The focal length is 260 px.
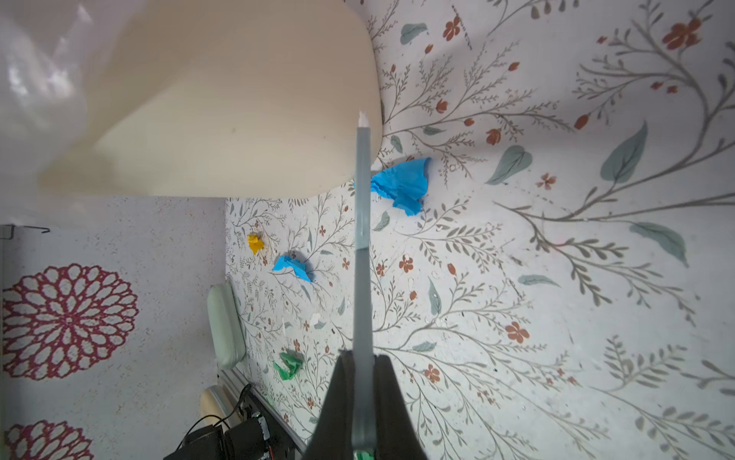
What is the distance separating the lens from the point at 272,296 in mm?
469

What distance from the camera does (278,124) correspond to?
0.19 m

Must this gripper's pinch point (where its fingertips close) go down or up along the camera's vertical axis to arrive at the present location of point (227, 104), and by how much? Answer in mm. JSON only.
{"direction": "up", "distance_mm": 120}

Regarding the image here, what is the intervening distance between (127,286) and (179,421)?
1.138 feet

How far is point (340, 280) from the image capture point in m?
0.33

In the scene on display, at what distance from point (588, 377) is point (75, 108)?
0.961 ft

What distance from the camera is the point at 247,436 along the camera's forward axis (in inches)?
17.10

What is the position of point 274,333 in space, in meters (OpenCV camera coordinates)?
(-0.163, 0.184, 0.463)

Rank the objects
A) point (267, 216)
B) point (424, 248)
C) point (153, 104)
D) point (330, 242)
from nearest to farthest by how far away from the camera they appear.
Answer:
point (153, 104) < point (424, 248) < point (330, 242) < point (267, 216)

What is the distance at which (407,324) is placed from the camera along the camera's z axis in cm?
25.7

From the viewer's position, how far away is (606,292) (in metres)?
0.15

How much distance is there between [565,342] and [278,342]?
16.60 inches

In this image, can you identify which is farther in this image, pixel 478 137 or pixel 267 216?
pixel 267 216

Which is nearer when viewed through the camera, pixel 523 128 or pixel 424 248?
pixel 523 128

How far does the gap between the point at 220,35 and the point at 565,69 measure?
0.21 m

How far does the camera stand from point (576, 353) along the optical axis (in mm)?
164

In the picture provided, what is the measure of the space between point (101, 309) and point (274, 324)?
413mm

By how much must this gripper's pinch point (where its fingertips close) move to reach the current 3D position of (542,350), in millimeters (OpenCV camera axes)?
(123, 31, 82)

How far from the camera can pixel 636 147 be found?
0.476 feet

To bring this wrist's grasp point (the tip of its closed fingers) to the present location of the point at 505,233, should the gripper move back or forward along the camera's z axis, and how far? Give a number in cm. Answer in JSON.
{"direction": "forward", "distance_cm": 9.9}

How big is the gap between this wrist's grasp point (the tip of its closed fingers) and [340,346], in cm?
25.9

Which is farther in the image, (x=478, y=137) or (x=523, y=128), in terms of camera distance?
(x=478, y=137)

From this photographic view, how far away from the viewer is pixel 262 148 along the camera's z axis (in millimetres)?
194

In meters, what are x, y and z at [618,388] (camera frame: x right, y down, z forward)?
(0.148, 0.090, 0.150)

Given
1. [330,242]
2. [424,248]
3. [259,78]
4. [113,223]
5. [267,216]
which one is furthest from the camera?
[113,223]

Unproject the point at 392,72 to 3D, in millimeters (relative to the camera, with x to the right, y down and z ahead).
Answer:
(29, -149, 270)

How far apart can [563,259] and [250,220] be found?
52.8cm
